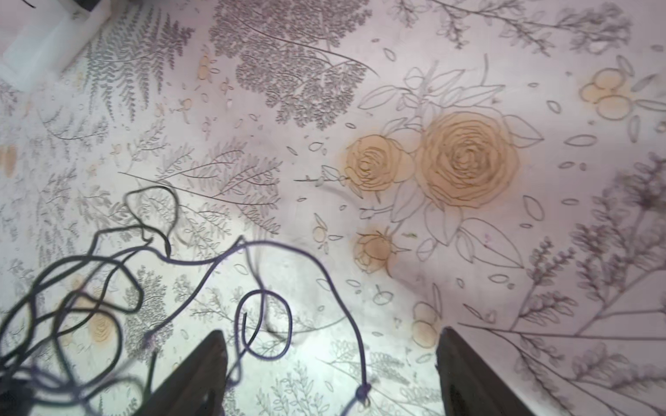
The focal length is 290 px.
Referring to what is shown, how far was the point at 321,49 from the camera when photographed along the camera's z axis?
0.513ft

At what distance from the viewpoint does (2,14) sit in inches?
10.52

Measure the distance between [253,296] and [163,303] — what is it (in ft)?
0.266

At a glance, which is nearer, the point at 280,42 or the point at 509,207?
the point at 509,207

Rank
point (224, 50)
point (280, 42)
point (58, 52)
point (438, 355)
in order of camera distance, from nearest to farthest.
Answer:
point (438, 355), point (280, 42), point (224, 50), point (58, 52)

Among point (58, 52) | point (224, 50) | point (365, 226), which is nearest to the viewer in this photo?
point (365, 226)

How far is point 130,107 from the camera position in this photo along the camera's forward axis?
23.7cm

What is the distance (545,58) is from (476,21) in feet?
0.104

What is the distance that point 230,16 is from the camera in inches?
7.43

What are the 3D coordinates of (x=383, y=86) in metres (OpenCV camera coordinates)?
(0.025, -0.057, 0.140)

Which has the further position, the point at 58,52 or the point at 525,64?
the point at 58,52

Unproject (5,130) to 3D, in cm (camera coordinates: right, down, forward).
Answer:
(-41.2, -9.3, 35.8)

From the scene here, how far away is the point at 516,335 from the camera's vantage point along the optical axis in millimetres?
115

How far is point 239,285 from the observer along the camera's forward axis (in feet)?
0.584

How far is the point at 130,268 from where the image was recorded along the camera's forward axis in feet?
0.748

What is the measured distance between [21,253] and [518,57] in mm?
468

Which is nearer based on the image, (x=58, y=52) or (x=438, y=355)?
(x=438, y=355)

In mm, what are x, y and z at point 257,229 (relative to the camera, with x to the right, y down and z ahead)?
(-44, 11, 173)

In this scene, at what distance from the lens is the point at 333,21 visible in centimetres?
15.3

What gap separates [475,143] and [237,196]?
134 mm

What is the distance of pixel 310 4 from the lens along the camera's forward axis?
160mm

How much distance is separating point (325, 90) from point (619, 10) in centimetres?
12.1

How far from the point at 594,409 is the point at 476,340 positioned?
38 mm
